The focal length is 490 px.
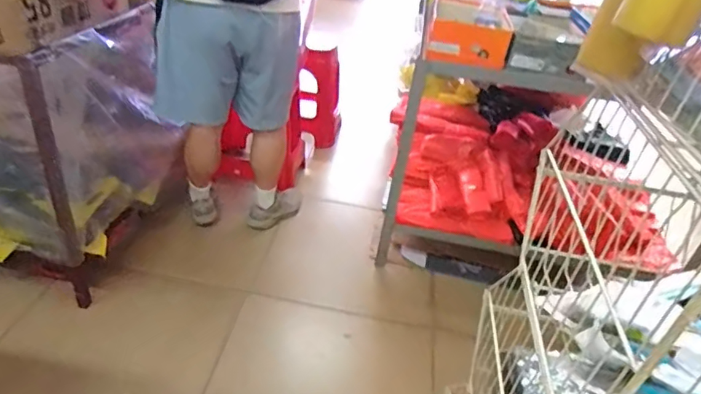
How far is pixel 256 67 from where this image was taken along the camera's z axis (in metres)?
1.474

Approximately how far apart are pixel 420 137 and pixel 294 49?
0.683 m

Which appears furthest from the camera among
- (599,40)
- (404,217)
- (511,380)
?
(404,217)

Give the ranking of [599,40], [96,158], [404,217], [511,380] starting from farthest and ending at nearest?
1. [96,158]
2. [404,217]
3. [511,380]
4. [599,40]

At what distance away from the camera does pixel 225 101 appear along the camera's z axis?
5.106 feet

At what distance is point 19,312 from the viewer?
1.376 m

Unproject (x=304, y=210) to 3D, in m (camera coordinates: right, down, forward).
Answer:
(-0.185, 0.057, 1.950)

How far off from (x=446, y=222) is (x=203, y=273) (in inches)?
35.29

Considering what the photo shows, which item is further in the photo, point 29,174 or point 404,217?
point 404,217

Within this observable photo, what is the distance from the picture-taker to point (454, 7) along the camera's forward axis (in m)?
1.521

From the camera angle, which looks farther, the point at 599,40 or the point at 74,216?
the point at 74,216

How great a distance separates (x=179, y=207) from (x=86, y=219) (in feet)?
1.522

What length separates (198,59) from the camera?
56.20 inches

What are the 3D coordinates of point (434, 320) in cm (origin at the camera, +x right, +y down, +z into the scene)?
(28.7, 42.8, 168.9)

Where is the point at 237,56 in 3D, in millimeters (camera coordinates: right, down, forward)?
(-332, -409, 1430)

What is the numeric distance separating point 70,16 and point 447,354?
54.06 inches

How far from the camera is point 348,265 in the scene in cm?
180.3

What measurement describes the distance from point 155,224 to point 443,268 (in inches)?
42.84

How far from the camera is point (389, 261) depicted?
70.89 inches

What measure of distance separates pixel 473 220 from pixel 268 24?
90.1cm

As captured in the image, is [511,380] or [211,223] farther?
[211,223]

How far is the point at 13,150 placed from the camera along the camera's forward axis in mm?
1331

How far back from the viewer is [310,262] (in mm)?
1831
